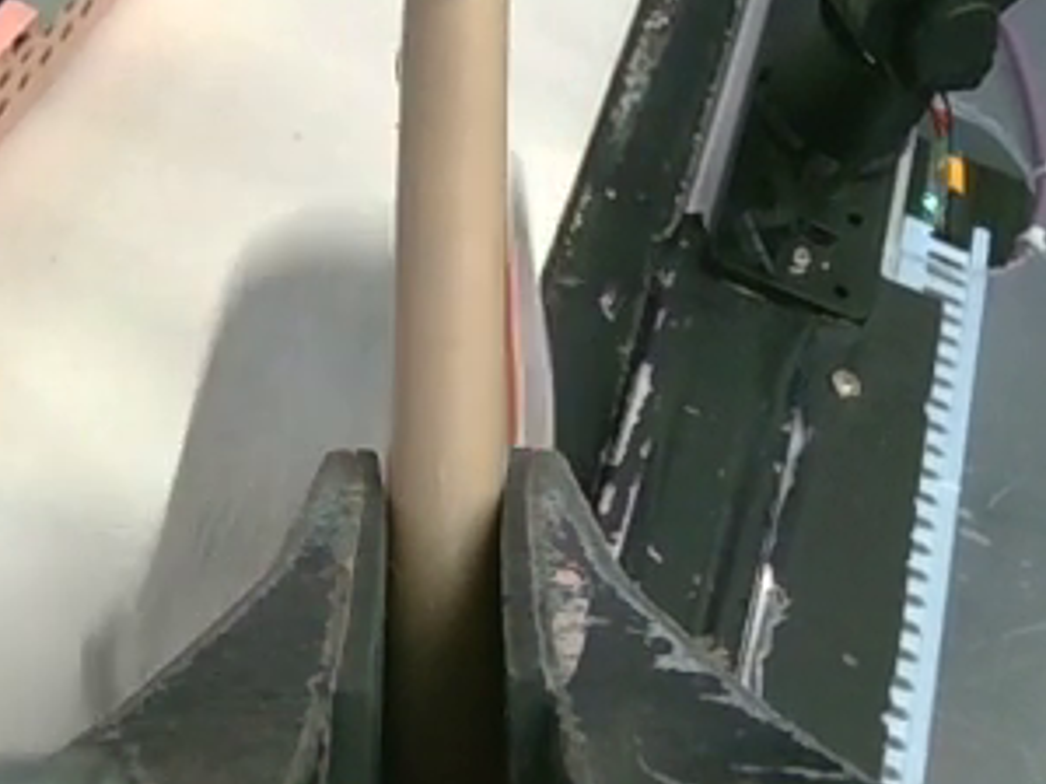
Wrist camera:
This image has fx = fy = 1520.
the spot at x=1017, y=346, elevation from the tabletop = 0.000 metres
